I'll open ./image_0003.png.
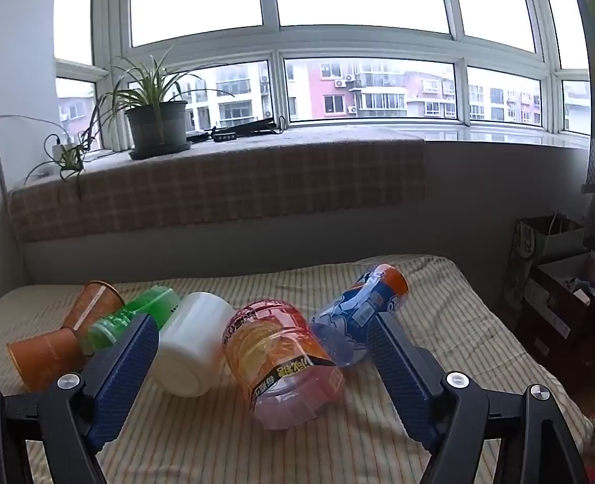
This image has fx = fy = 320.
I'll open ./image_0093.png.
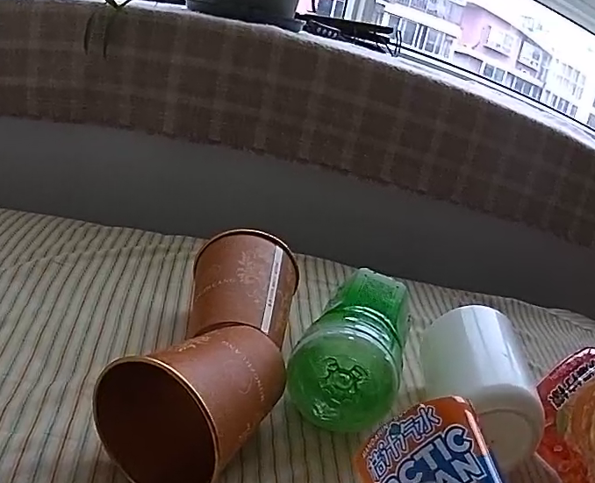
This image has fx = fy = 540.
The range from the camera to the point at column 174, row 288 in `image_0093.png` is 403 mm.
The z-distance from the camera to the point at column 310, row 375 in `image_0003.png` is 231 mm.
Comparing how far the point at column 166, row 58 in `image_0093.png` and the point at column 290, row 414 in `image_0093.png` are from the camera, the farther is the point at column 166, row 58 in `image_0093.png`.
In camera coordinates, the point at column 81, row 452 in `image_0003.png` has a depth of 45 mm.
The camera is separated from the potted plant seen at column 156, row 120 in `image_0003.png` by 604 mm.
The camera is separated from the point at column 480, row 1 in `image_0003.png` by 1111 mm.
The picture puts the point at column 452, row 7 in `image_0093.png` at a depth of 1326 mm.
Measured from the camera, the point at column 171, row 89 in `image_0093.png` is 536 mm away.
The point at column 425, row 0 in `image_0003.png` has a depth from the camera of 1142 mm.
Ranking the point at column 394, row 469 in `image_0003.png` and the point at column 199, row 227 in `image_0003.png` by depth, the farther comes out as the point at column 199, row 227 in `image_0003.png`.
